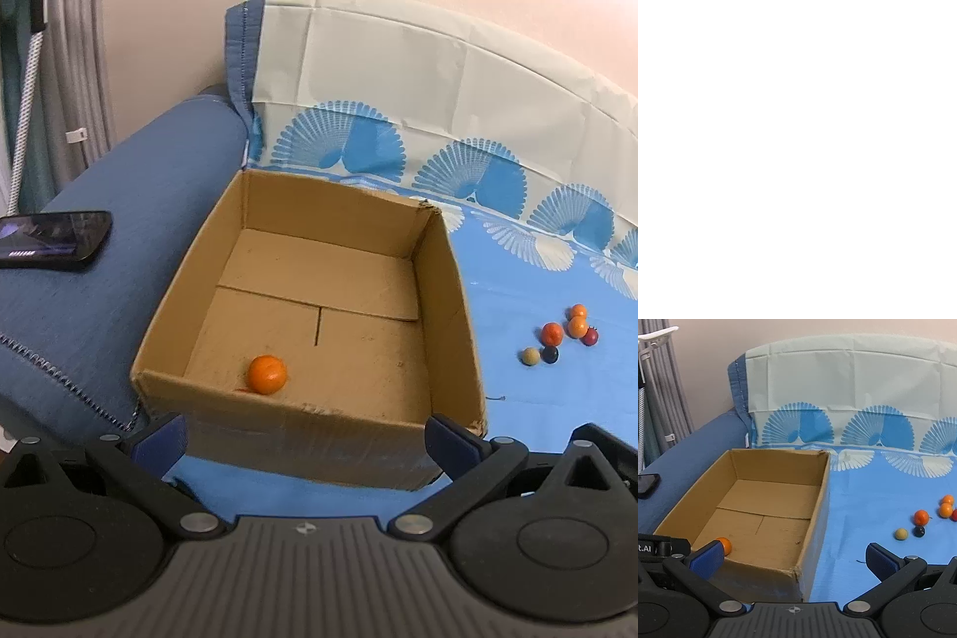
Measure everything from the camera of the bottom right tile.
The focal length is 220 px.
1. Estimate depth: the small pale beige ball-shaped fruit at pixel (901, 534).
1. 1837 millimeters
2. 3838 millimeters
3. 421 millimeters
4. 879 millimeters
3
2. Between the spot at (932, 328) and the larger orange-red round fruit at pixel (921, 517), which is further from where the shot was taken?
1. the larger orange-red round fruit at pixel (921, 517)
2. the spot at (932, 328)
2
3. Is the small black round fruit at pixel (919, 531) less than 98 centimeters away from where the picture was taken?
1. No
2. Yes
2
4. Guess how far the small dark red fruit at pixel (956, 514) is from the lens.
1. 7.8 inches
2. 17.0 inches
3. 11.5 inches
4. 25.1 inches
2
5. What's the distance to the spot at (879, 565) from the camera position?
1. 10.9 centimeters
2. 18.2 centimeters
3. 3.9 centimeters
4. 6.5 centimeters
1
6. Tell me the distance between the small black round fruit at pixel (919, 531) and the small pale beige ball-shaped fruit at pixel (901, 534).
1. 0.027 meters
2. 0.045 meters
2
